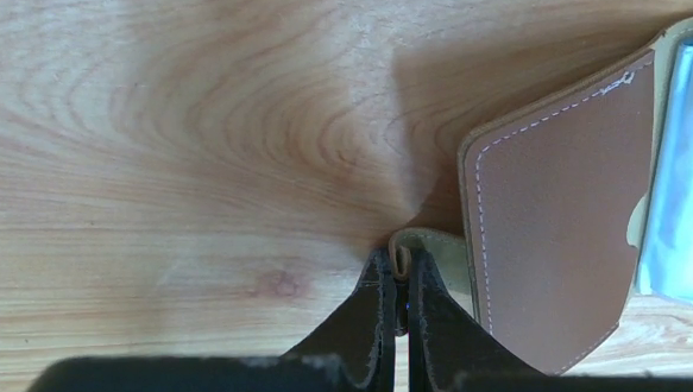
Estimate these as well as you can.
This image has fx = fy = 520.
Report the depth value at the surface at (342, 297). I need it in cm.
15.8 cm

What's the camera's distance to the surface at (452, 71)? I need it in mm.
122 mm

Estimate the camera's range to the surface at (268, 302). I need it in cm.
15.2 cm

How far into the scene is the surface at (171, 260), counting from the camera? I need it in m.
0.138 m

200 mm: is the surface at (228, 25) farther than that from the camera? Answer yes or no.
No

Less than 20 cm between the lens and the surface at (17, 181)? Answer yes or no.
Yes

